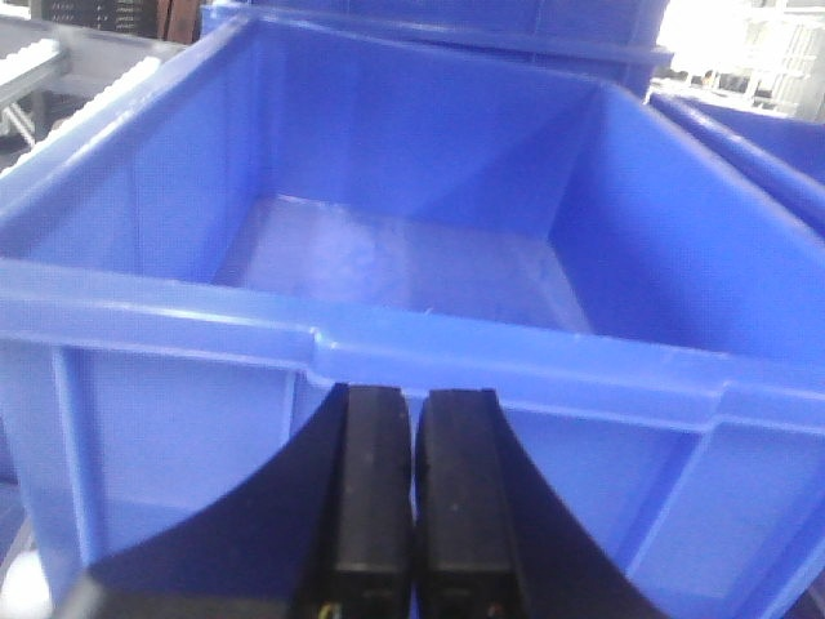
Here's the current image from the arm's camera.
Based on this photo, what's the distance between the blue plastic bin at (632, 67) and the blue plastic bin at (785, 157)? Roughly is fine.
The Euclidean distance from the blue plastic bin at (632, 67) to the blue plastic bin at (785, 157) measures 18 cm.
